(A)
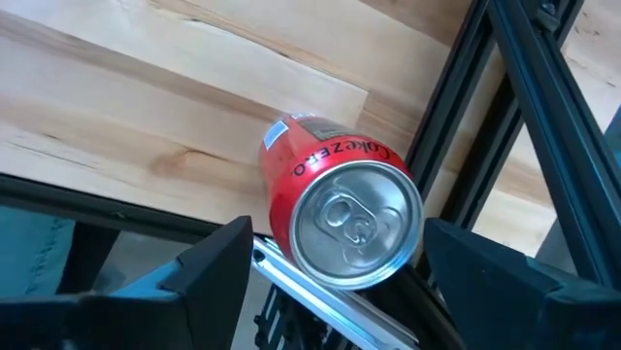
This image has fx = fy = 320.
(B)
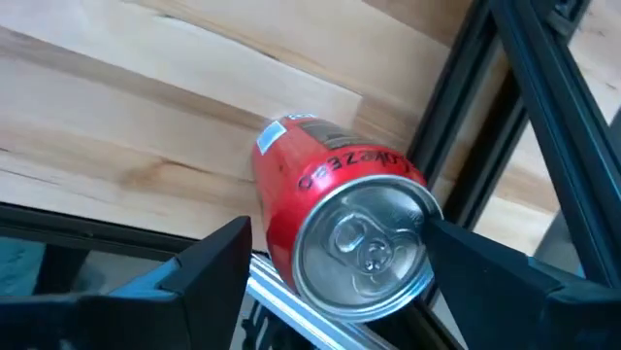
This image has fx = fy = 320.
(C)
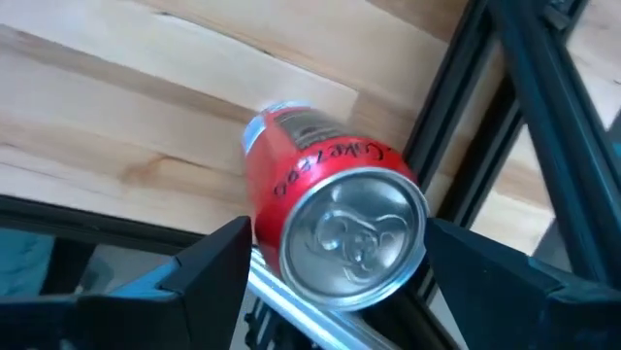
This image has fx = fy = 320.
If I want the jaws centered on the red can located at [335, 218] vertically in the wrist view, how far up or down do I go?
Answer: 0.3 inches up
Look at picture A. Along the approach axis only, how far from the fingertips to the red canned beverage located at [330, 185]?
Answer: around 0.5 inches
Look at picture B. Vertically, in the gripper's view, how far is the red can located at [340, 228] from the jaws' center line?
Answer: 0.2 inches up
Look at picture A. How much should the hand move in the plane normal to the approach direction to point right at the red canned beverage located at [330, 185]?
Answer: 0.2 inches to the left, 0.5 inches up
